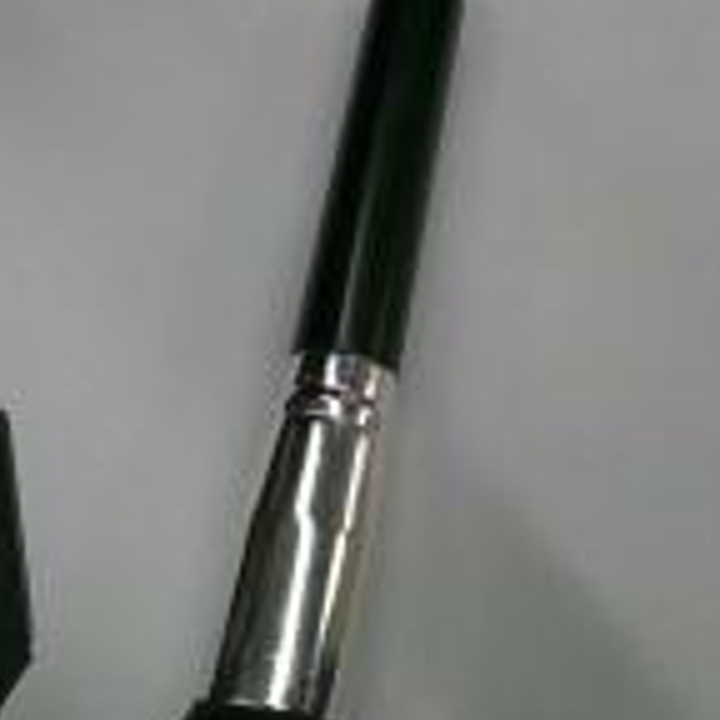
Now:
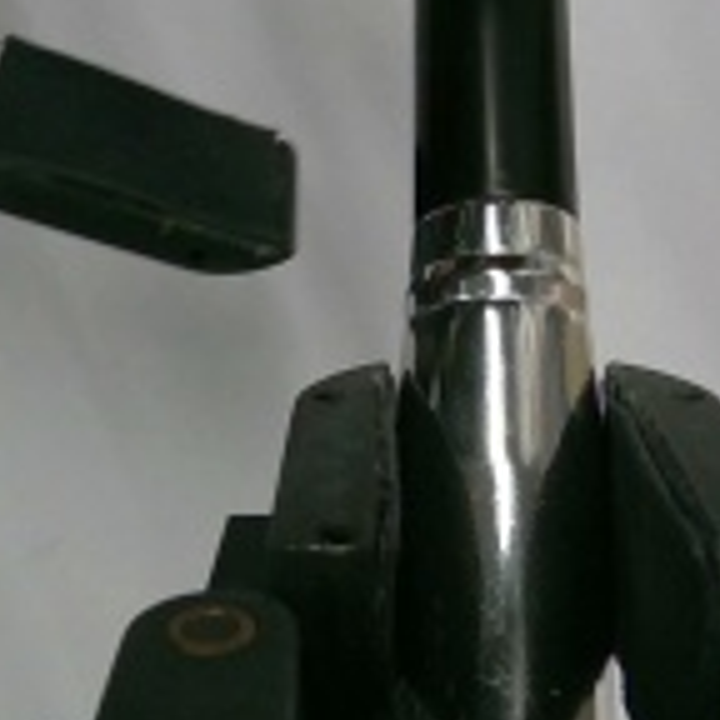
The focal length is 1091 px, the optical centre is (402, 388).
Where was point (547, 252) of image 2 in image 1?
moved
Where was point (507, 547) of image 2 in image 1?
moved
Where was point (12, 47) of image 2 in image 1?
moved
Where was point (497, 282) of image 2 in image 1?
moved
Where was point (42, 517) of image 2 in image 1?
out of view
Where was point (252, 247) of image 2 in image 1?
moved
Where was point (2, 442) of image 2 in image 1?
out of view
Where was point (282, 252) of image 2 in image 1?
moved
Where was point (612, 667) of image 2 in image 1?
on the gripper
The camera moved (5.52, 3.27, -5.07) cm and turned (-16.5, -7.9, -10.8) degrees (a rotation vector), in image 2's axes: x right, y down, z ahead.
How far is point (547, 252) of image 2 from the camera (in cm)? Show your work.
Same point in image 1: it moved, so can't triangulate
Depth: about 8.5 cm
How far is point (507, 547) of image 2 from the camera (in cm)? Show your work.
Same point in image 1: it moved, so can't triangulate
Depth: about 7.9 cm
